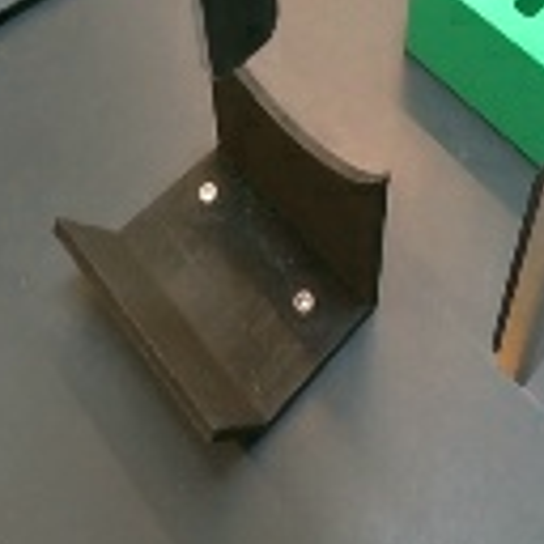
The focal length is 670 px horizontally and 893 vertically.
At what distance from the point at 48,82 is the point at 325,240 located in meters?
0.206

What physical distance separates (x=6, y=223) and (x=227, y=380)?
0.153 metres

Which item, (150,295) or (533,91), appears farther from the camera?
(533,91)

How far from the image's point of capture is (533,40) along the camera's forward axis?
353 millimetres

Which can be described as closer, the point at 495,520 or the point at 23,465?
the point at 495,520

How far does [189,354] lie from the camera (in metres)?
0.309

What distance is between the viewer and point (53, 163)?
0.399m

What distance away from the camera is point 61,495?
1.001 feet

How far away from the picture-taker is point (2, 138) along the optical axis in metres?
0.411

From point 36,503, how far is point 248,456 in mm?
95

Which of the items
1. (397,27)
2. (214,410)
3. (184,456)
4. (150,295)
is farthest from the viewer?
(397,27)

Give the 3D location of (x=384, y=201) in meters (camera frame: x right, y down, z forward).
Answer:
(0.050, -0.023, 0.293)

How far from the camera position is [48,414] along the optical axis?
1.063 ft

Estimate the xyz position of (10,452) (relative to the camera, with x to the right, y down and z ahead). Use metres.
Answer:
(-0.120, 0.063, 0.316)

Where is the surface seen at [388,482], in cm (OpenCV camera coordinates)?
(5.3, 7.2, 29.7)

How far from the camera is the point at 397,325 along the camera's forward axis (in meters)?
0.335

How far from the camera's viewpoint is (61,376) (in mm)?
333

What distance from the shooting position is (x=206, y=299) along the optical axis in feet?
1.119

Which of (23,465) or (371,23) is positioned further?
(371,23)

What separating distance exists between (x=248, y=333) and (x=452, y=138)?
15.9cm

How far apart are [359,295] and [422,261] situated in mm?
43

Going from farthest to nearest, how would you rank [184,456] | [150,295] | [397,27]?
1. [397,27]
2. [150,295]
3. [184,456]

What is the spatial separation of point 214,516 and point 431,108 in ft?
0.749
